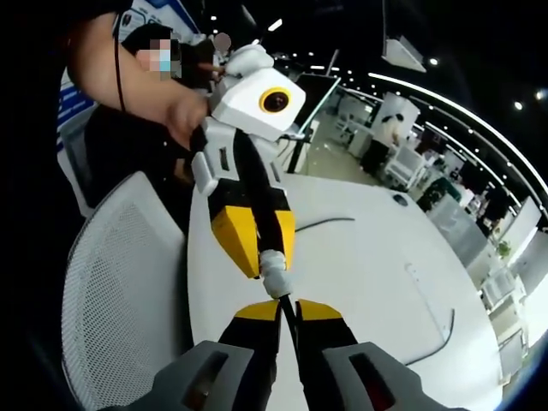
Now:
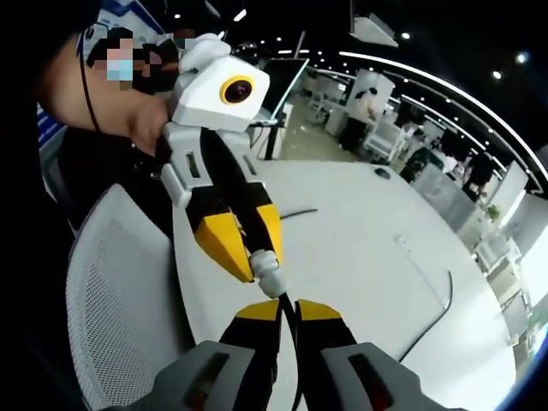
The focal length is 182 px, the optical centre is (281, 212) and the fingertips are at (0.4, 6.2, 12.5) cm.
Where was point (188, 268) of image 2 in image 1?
[198, 266]
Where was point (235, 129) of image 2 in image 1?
[266, 137]
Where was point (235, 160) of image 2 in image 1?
[262, 164]
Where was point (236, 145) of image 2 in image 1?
[265, 152]
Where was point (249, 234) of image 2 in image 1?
[263, 237]
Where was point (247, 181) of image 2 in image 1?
[271, 186]
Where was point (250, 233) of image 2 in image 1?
[264, 237]
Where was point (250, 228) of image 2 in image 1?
[265, 233]
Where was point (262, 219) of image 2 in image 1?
[278, 222]
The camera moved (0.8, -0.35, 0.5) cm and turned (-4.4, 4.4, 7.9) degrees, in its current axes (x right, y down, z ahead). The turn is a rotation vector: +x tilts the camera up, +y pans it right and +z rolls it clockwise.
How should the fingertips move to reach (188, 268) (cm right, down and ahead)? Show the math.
In image 1: (198, 266)
Lens distortion: too large to triangulate
Estimated depth ≈ 28.3 cm
Right of the camera ≈ -16.6 cm
Down from the camera ≈ 9.9 cm
From the fingertips = (right, down, depth) − fingertips = (-16.6, 9.9, 28.3) − (0.4, 6.2, 12.5) = (-17.0, 3.7, 15.8) cm
If I closed now, would that point be between the fingertips? no
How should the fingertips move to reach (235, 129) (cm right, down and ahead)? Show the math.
In image 1: (266, 137)
Lens distortion: small
Corrected for the turn = (266, 137) rotated by (4.4, -4.4, -7.9) degrees = (239, 123)
Parallax in y = 123 − 129 = -6 px, too small to triangulate
Estimated depth ≈ 15.3 cm
Right of the camera ≈ -4.4 cm
Down from the camera ≈ -7.8 cm
From the fingertips = (right, down, depth) − fingertips = (-4.4, -7.8, 15.3) − (0.4, 6.2, 12.5) = (-4.8, -14.0, 2.8) cm
If I closed now, would that point be between the fingertips? no
